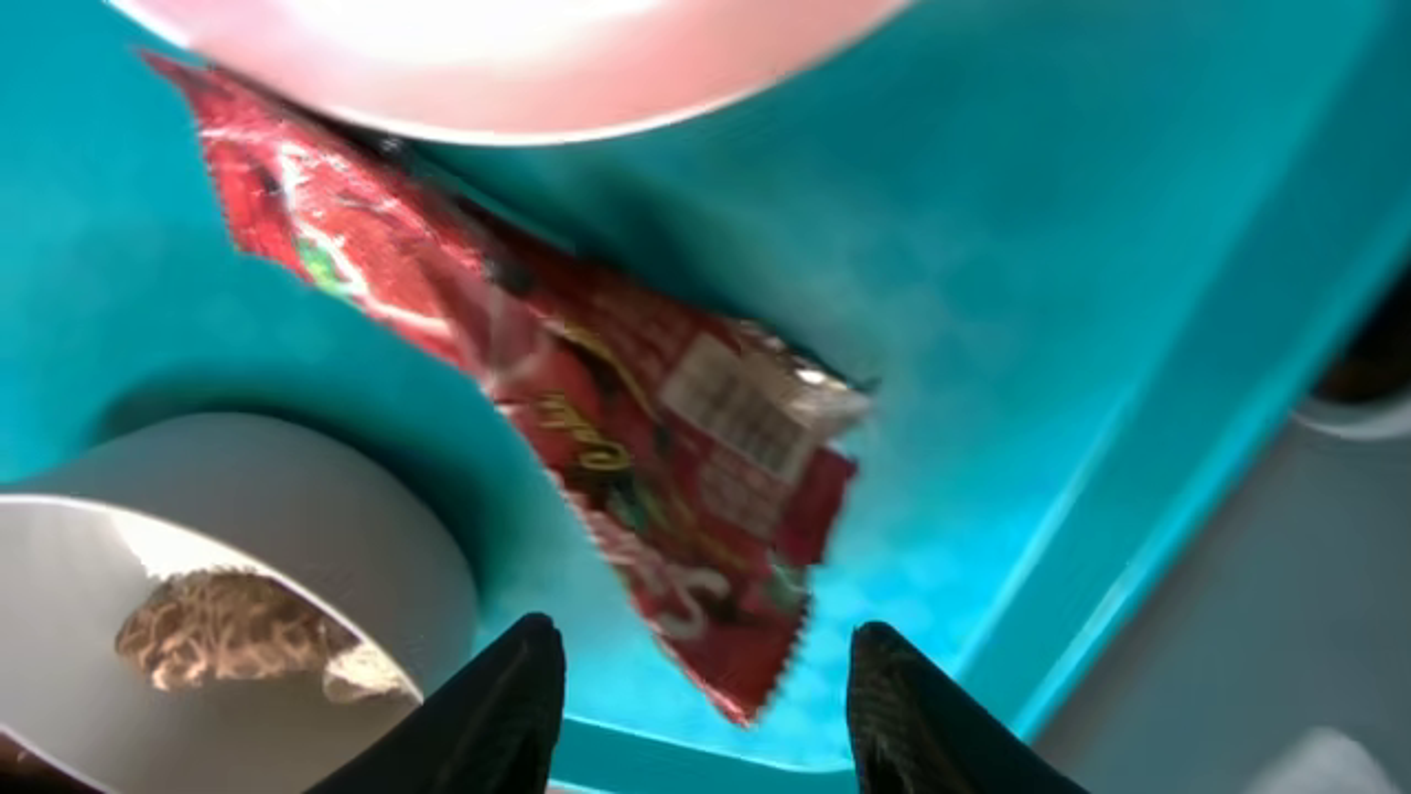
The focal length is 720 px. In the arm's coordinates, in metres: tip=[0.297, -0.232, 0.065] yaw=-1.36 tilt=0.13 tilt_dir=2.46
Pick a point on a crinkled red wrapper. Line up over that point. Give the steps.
Crinkled red wrapper: at (596, 398)
Where the gripper would land: (722, 492)
Error right in the image ≈ -0.020 m
Error up in the image ≈ 0.020 m
Image right, in the arm's axes = (cos(yaw), sin(yaw)) = (cos(-1.36), sin(-1.36)) = (0.209, -0.978)
Image up, in the arm's axes = (-sin(yaw), cos(yaw)) = (0.978, 0.209)
Move = error right × image right + error up × image up = -0.020 × (0.209, -0.978) + 0.020 × (0.978, 0.209) = (0.015, 0.024) m
Target = tip + move = (0.297, -0.232) + (0.015, 0.024) = (0.312, -0.208) m
Distance to move = √(0.015² + 0.024²) = 0.028 m
Lined up before moving (within 0.02 m)? 0.028 ≥ 0.02, so no
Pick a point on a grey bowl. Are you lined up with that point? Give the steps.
Grey bowl: at (243, 519)
Where the gripper would land: (722, 492)
Error right in the image ≈ -0.091 m
Error up in the image ≈ -0.011 m
Image right, in the arm's axes = (cos(yaw), sin(yaw)) = (cos(-1.36), sin(-1.36)) = (0.209, -0.978)
Image up, in the arm's axes = (-sin(yaw), cos(yaw)) = (0.978, 0.209)
Move = error right × image right + error up × image up = -0.091 × (0.209, -0.978) + (-0.011) × (0.978, 0.209) = (-0.030, 0.087) m
Target = tip + move = (0.297, -0.232) + (-0.030, 0.087) = (0.267, -0.145) m
Distance to move = √((-0.030)² + 0.087²) = 0.092 m
Lined up (within 0.02 m)? 0.092 ≥ 0.02, so no
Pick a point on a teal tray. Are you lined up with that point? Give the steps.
Teal tray: at (1037, 287)
Where the gripper would land: (722, 492)
Error right in the image ≈ 0.055 m
Error up in the image ≈ 0.028 m
Image right, in the arm's axes = (cos(yaw), sin(yaw)) = (cos(-1.36), sin(-1.36)) = (0.209, -0.978)
Image up, in the arm's axes = (-sin(yaw), cos(yaw)) = (0.978, 0.209)
Move = error right × image right + error up × image up = 0.055 × (0.209, -0.978) + 0.028 × (0.978, 0.209) = (0.039, -0.048) m
Target = tip + move = (0.297, -0.232) + (0.039, -0.048) = (0.336, -0.280) m
Distance to move = √(0.039² + (-0.048)²) = 0.062 m
Lined up (within 0.02 m)? 0.062 ≥ 0.02, so no
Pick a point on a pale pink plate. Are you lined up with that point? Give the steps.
Pale pink plate: at (552, 54)
Where the gripper would land: (722, 492)
Error right in the image ≈ -0.029 m
Error up in the image ≈ 0.067 m
Image right, in the arm's axes = (cos(yaw), sin(yaw)) = (cos(-1.36), sin(-1.36)) = (0.209, -0.978)
Image up, in the arm's axes = (-sin(yaw), cos(yaw)) = (0.978, 0.209)
Move = error right × image right + error up × image up = -0.029 × (0.209, -0.978) + 0.067 × (0.978, 0.209) = (0.059, 0.042) m
Target = tip + move = (0.297, -0.232) + (0.059, 0.042) = (0.356, -0.190) m
Distance to move = √(0.059² + 0.042²) = 0.072 m
Lined up (within 0.02 m)? 0.072 ≥ 0.02, so no
